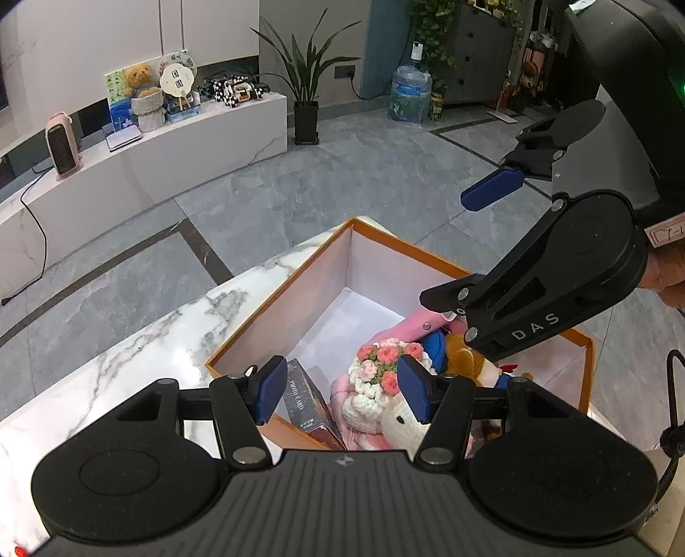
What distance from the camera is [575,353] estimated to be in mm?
264

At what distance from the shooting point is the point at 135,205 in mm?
1085

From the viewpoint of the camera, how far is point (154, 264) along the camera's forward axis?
0.955 meters

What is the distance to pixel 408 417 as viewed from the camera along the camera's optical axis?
0.189m

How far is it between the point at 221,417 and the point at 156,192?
4.469 feet

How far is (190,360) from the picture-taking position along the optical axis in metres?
0.328

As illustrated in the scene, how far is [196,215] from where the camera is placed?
1.131 meters

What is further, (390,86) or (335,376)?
(390,86)

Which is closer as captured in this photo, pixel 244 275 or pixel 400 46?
pixel 244 275

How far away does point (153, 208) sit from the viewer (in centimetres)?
115.4

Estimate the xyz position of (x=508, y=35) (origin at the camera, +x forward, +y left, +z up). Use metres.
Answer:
(1.921, -1.501, 2.286)

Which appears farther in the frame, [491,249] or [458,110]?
[458,110]

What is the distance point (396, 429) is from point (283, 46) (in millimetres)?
1653

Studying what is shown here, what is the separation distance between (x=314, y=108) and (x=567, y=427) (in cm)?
168.5

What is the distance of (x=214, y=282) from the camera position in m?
0.924

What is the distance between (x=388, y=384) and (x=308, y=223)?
977 mm

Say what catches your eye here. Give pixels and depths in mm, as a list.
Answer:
- dark rectangular card box [305, 405]: 231 mm
- orange-rimmed white box [274, 306]: 260 mm

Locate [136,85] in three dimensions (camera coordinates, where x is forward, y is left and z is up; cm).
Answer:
(88.4, 83.1, 80.5)
